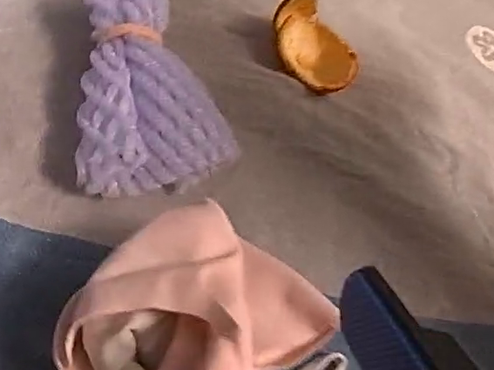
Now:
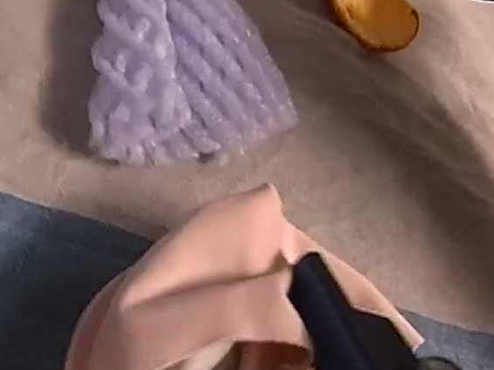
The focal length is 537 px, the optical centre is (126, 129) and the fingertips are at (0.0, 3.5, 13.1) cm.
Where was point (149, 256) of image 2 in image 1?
[109, 257]
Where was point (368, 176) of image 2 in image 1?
[310, 194]
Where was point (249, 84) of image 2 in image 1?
[197, 128]
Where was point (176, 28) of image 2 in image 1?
[138, 90]
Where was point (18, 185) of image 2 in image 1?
[25, 217]
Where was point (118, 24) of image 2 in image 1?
[94, 91]
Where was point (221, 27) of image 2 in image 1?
[172, 86]
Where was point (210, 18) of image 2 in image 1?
[163, 80]
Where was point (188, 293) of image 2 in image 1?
[129, 277]
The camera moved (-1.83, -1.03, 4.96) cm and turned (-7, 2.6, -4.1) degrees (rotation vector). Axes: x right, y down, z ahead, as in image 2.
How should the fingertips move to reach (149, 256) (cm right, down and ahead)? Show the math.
Same point in image 1: (109, 257)
Lens distortion: small
Without the rotation = (109, 257) rotated by (7, -2.6, 4.1) degrees = (79, 187)
Disparity in x = 79 − 149 = -70 px
Pixels from centre = 79 − 126 = -47 px
Depth = (focal length × move right − pixels from centre × move ahead) / disparity = (537 × (-1.83) − (-47) × 4.96) / (-70) = (-982.71 − (-233.12)) / (-70) = -749.59 / (-70) = 10.7 cm
Right of the camera = (x − centre x) × depth / focal length = (149 − 126) × 10.7 / 537 = 0.5 cm
Down from the camera = (y − centre y) × depth / focal length = (256 − 129) × 10.7 / 537 = 2.5 cm
From the fingertips = (right, down, depth) − fingertips = (0.5, 2.5, 10.7) − (0.0, 3.5, 13.1) = (0.5, -1.0, -2.4) cm
Would the fingertips close on that exact spot? maybe
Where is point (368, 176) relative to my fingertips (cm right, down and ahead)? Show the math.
Same point in image 1: (310, 194)
Lens distortion: too large to triangulate
Estimated depth ≈ 17.8 cm
Right of the camera ≈ 8.7 cm
Down from the camera ≈ 1.7 cm
From the fingertips = (right, down, depth) − fingertips = (8.7, 1.7, 17.8) − (0.0, 3.5, 13.1) = (8.7, -1.8, 4.7) cm
Would the fingertips close on that exact spot? no
